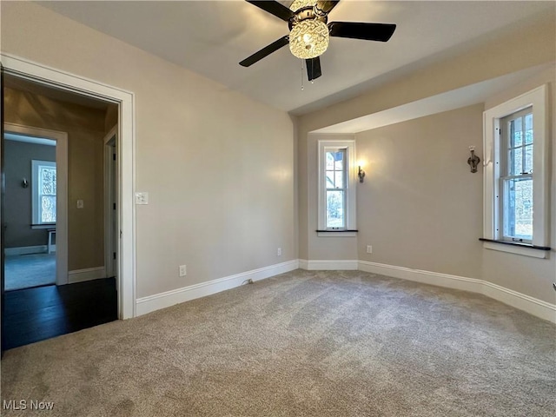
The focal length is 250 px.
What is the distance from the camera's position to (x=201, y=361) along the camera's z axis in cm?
181

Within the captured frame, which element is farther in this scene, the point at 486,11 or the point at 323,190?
the point at 323,190

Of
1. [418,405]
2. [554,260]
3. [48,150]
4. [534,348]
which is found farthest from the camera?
[48,150]

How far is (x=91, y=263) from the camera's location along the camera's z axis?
3965 mm

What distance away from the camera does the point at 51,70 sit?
2105 mm

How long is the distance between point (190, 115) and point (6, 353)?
2665 mm

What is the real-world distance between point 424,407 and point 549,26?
3.20 metres

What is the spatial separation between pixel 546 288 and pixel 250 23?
12.3 ft

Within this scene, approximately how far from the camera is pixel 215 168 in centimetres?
331

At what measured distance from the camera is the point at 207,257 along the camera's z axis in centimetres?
321

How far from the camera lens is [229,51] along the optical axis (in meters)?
2.62

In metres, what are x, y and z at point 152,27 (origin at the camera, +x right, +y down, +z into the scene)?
(-1.13, -1.63, 2.29)

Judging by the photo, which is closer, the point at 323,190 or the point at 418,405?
the point at 418,405

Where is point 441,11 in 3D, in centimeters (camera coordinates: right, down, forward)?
(133, -160, 207)

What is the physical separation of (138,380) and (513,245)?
3.72 metres

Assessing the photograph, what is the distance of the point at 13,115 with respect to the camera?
10.9 ft

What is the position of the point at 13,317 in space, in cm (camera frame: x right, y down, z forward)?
(-268, 110, 257)

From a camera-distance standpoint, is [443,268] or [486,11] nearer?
[486,11]

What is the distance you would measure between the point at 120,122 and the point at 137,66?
617 millimetres

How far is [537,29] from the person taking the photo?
2262 mm

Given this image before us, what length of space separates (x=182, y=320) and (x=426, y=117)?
4.05 m

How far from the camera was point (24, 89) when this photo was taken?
335 centimetres

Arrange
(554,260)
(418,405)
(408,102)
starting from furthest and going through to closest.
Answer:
(408,102)
(554,260)
(418,405)
